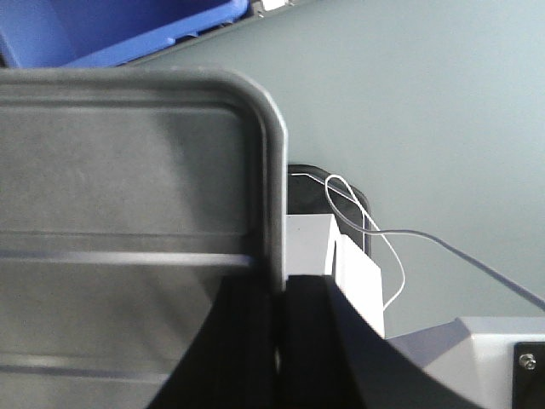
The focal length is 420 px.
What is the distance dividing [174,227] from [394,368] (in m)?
0.068

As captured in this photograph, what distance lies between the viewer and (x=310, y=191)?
3.432 ft

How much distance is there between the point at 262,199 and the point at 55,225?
2.32 inches

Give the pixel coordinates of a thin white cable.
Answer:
(391, 247)

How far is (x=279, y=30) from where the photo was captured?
0.962 metres

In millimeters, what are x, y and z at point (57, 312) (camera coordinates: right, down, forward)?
(-65, 37, 128)

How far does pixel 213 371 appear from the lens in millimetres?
76

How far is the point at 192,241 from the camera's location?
11.8 centimetres

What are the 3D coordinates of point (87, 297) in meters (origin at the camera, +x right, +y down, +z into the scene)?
(-0.055, 0.032, 0.125)

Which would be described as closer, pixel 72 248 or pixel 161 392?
pixel 161 392

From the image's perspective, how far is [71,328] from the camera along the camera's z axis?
129mm

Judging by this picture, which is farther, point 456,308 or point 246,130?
point 456,308

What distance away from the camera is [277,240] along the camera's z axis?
4.62 inches

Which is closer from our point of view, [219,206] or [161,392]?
[161,392]

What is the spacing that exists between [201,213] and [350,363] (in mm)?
56

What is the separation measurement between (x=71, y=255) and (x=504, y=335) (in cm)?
26.7

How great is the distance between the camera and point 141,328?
0.416 ft

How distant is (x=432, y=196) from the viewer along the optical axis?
37.00 inches

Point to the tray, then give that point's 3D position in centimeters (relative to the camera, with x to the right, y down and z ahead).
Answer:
[129, 170], at (-3.7, -0.5, 11.0)
